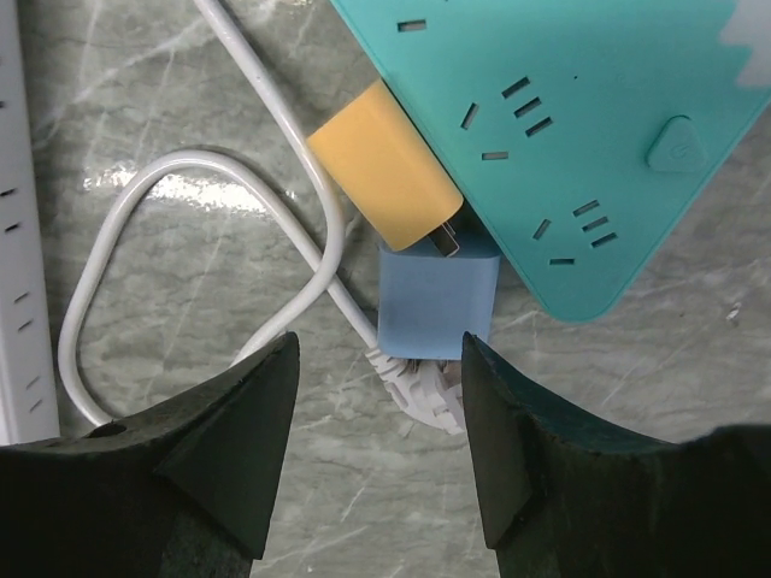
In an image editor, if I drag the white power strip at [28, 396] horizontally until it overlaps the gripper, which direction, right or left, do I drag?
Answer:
Right
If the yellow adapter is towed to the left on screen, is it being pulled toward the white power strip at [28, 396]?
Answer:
Yes
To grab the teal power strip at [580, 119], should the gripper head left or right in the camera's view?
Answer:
Right
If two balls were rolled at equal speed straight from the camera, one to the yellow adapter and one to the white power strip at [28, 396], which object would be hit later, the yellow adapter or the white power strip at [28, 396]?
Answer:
The white power strip
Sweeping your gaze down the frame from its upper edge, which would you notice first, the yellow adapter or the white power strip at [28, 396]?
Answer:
The yellow adapter
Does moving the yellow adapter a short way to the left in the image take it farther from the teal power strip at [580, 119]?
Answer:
Yes
